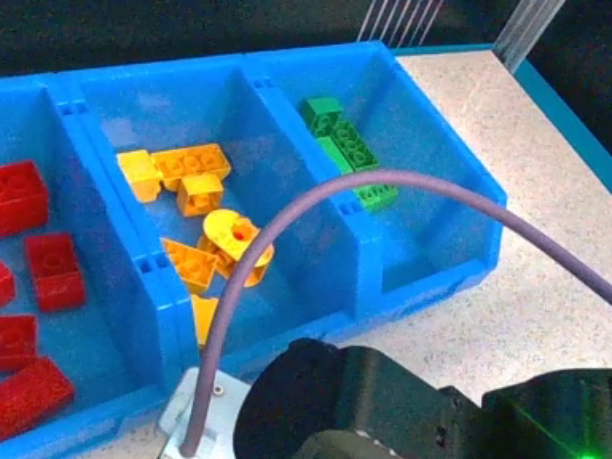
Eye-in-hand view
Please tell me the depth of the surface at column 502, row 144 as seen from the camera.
76.8 centimeters.

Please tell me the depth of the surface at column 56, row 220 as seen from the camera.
50.0 centimeters.

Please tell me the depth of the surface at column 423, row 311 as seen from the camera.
56.7 centimeters.

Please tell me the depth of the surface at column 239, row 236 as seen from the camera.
52.3 centimeters.

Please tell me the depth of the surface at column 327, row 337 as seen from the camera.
45.4 centimeters.

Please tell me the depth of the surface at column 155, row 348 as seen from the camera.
38.1 centimeters.

